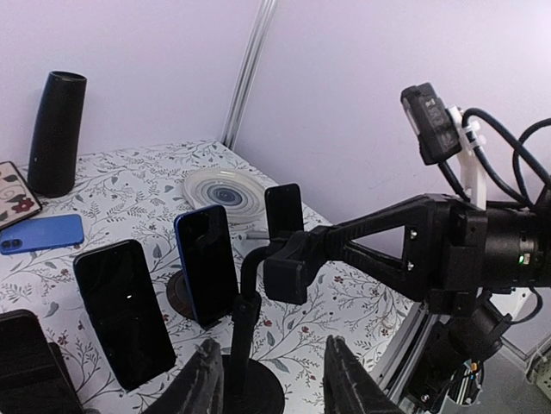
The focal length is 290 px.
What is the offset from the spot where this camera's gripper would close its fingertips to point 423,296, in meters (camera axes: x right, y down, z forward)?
(0.094, 0.007, 0.068)

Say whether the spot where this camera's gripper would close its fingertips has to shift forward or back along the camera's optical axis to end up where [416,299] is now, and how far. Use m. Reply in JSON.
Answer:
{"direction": "forward", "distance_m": 0.072}

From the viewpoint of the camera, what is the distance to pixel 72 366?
0.240m

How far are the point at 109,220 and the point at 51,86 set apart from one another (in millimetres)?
248

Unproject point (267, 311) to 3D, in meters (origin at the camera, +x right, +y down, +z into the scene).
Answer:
(-0.008, 0.157, 0.405)

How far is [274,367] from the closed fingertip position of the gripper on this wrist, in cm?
28.2

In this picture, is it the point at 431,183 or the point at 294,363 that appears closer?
the point at 294,363

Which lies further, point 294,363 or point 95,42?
point 95,42

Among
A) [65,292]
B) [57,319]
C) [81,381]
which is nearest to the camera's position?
[81,381]

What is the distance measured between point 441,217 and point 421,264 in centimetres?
3.1

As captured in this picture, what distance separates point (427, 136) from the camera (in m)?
0.162

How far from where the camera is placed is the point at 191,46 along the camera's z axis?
25.03 inches

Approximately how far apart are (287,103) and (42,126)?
0.578m

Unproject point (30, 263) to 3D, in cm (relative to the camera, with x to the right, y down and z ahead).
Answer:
(-34.8, 8.7, 31.7)

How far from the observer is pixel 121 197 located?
0.511 m

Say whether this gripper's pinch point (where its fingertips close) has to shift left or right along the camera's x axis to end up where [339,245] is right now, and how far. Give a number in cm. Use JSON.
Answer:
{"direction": "right", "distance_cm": 4.6}

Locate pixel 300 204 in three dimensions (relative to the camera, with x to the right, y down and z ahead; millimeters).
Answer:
(43, 3, 456)

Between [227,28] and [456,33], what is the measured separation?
0.551 m

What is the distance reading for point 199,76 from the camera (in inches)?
27.86

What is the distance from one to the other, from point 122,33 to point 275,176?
540 mm

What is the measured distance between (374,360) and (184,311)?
283 millimetres

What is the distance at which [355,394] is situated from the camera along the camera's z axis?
61 mm

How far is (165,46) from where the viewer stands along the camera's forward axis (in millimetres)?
588

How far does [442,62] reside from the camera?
476 mm

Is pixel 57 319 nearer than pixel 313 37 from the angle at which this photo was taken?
Yes

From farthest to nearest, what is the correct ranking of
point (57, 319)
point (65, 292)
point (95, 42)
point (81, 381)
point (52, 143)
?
1. point (95, 42)
2. point (52, 143)
3. point (65, 292)
4. point (57, 319)
5. point (81, 381)

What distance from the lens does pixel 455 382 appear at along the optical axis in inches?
13.94
